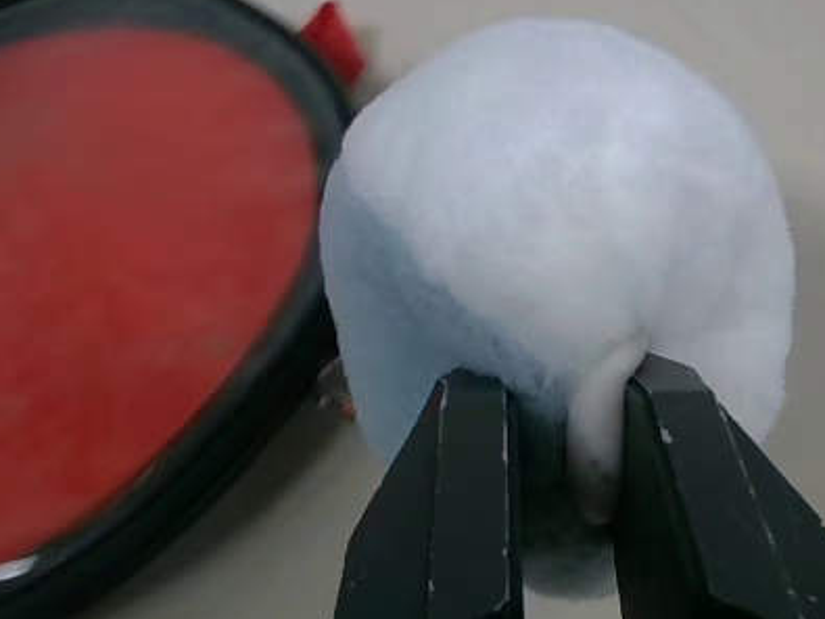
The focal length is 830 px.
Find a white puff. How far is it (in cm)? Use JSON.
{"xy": [558, 256], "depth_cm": 8.4}
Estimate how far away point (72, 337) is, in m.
0.189
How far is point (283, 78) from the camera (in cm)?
22.0
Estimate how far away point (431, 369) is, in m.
0.094
